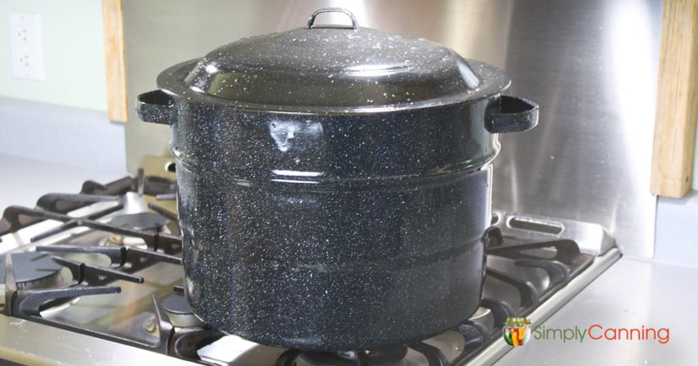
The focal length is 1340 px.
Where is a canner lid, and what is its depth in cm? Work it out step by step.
Location: (330, 73)
Edge pixels: (163, 73), (501, 73)
Span in the image = 501 - 163 = 338 px
Actual span ≈ 35.5 cm
Distance from the camera = focal length · actual span / span in the image = 1340 · 35.5 / 338 = 140.7 cm
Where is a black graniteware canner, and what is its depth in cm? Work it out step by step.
Location: (335, 181)
Edge pixels: (178, 185), (491, 179)
Span in the image = √((491 - 178)² + (185 - 179)²) = 313 px
Actual span ≈ 32.8 cm
Distance from the camera = focal length · actual span / span in the image = 1340 · 32.8 / 313 = 140.4 cm
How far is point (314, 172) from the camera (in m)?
1.362
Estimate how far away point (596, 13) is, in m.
1.769
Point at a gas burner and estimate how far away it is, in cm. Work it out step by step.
Location: (140, 222)
Edge pixels: (109, 221), (167, 222)
Span in the image = √((167 - 109)² + (222 - 221)²) = 58 px
Actual span ≈ 8.1 cm
Distance from the camera = focal length · actual span / span in the image = 1340 · 8.1 / 58 = 187.1 cm
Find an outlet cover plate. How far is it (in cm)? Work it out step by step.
Location: (26, 46)
Edge pixels: (23, 12), (29, 79)
Span in the image = √((29 - 23)² + (79 - 12)²) = 67 px
Actual span ≈ 11.2 cm
Distance from the camera = focal length · actual span / span in the image = 1340 · 11.2 / 67 = 224.0 cm
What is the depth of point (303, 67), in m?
1.391
